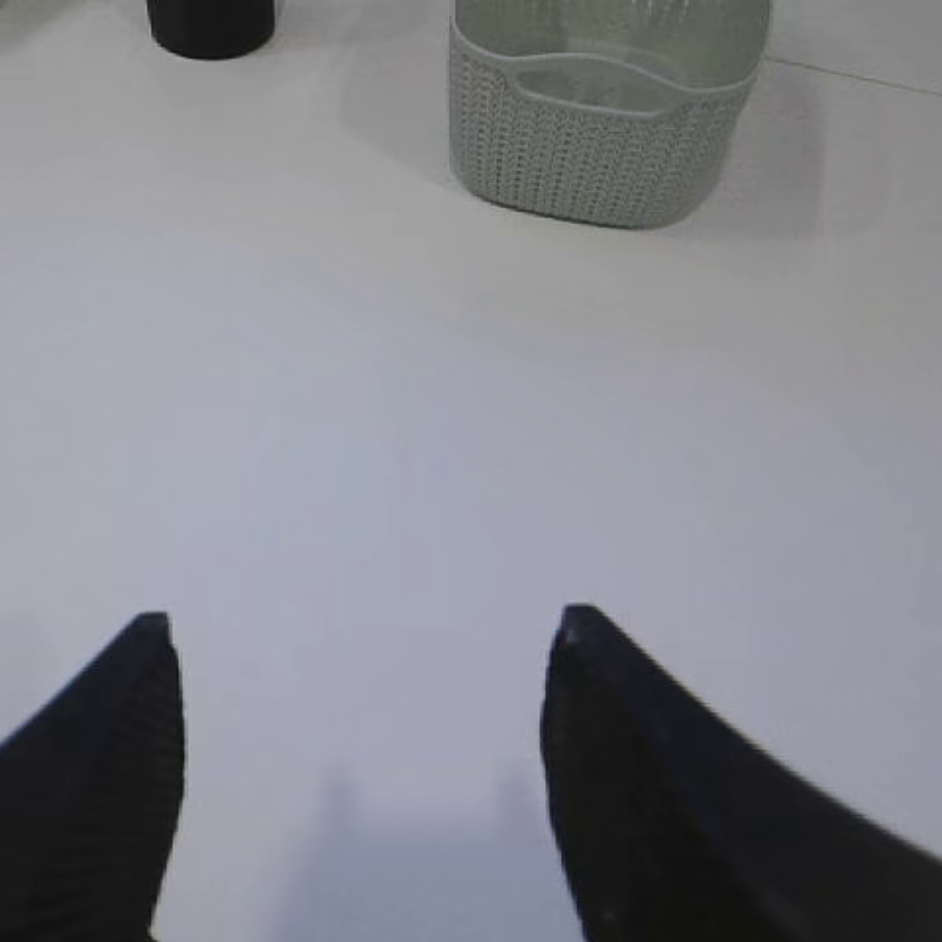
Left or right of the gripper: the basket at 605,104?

Right!

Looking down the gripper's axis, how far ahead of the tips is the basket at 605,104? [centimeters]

That'd be 37.4 centimeters.

